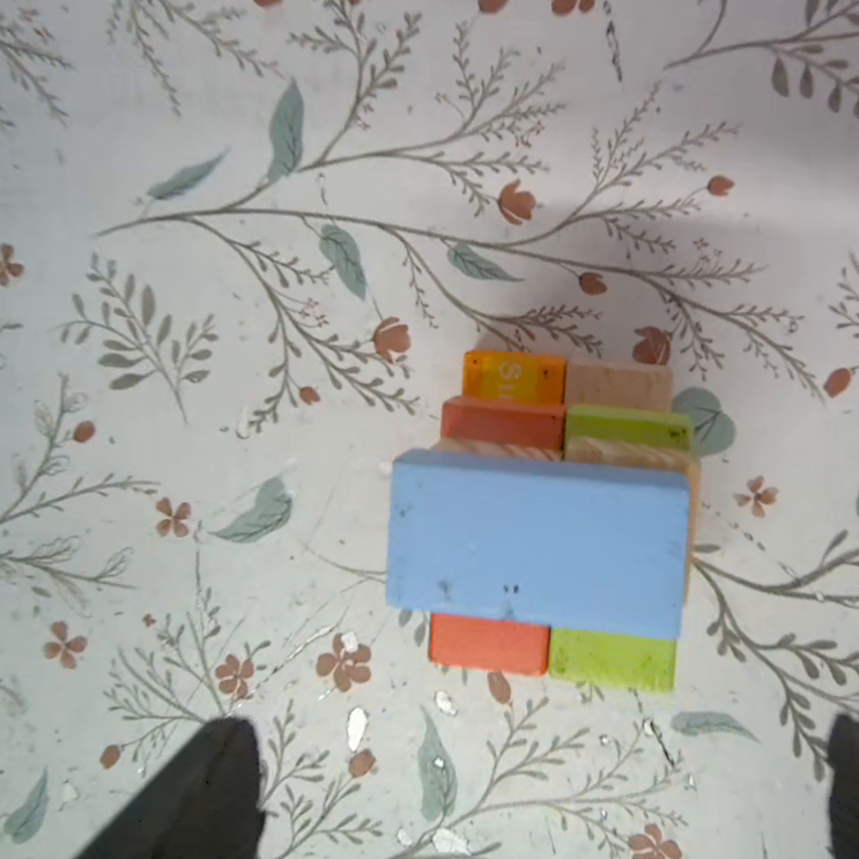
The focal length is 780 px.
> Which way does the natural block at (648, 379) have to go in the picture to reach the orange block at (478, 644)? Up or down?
Down.
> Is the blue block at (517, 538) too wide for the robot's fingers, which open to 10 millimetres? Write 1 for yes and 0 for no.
1
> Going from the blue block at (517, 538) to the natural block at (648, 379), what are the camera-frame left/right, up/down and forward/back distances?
Right by 33 millimetres, up by 26 millimetres, forward by 55 millimetres.
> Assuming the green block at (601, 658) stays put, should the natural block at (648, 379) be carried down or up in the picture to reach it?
Down.
